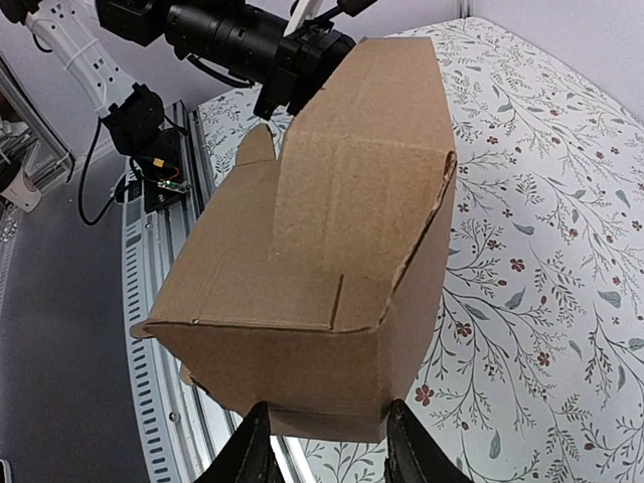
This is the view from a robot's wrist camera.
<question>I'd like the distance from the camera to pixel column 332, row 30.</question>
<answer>234 millimeters from the camera.</answer>
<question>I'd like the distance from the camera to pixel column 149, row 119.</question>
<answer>427 millimeters from the camera.</answer>
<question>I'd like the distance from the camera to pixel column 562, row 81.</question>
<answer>487 millimeters from the camera.</answer>
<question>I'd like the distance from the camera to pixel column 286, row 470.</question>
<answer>261 millimeters from the camera.</answer>
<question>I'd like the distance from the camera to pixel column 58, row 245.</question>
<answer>490 millimeters from the camera.</answer>
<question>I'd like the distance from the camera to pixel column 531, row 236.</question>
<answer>340 millimeters from the camera.</answer>
